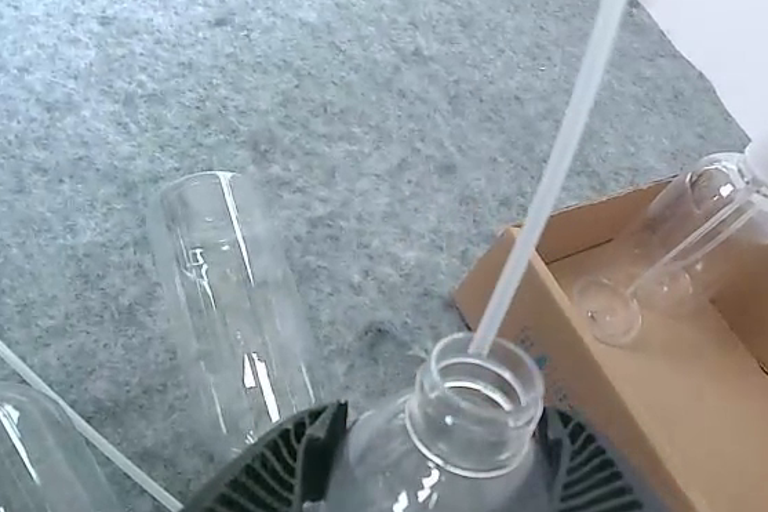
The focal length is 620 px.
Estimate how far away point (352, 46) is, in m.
0.335
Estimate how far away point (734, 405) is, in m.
0.301
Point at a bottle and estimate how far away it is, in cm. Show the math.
Location: (713, 218)
Edges: (696, 162), (762, 245)
Span in pixels = sqrt((762 - 696)^2 + (245 - 162)^2) = 106 px
True span ≈ 4.0 cm
Depth = focal length * true span / span in pixels = 620 * 4.0 / 106 = 23.4 cm
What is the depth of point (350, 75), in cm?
32.2
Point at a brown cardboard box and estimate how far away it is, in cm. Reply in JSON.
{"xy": [731, 405], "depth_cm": 30.0}
